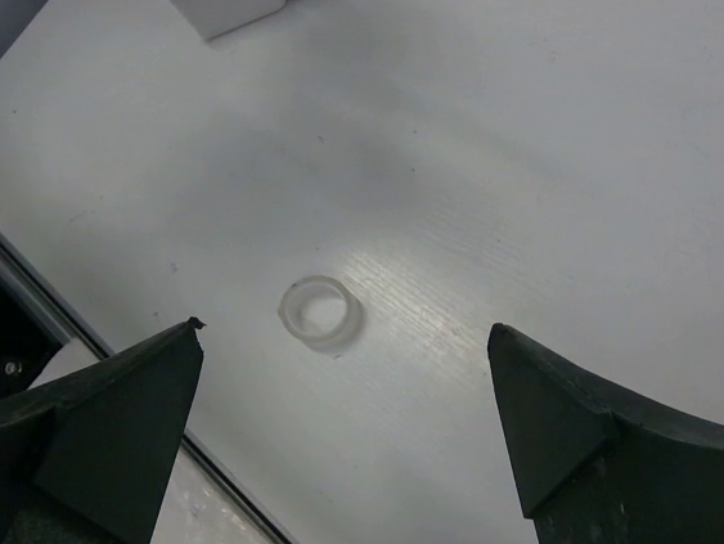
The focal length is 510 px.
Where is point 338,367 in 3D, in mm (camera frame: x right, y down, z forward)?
(-16, 65, 346)

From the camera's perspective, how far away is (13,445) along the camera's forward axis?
0.233 ft

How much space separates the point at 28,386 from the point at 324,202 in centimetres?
28.8

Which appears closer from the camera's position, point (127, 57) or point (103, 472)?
point (103, 472)

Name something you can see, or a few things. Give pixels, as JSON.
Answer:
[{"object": "tape ring", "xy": [322, 315]}]

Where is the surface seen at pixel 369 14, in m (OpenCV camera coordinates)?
(0.007, -0.222, 0.433)

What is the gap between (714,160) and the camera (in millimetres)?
313

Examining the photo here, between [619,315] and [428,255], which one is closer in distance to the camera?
[619,315]

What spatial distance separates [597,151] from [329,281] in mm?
203

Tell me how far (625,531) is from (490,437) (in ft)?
0.800

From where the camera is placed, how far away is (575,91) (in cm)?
35.5

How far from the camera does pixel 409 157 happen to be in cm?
37.9

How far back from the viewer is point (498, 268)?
0.334 meters

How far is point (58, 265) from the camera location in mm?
454

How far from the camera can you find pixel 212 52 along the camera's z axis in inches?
18.72

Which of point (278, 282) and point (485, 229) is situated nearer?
point (485, 229)

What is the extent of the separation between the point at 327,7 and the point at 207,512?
1.385 ft

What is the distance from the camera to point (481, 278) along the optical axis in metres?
0.335
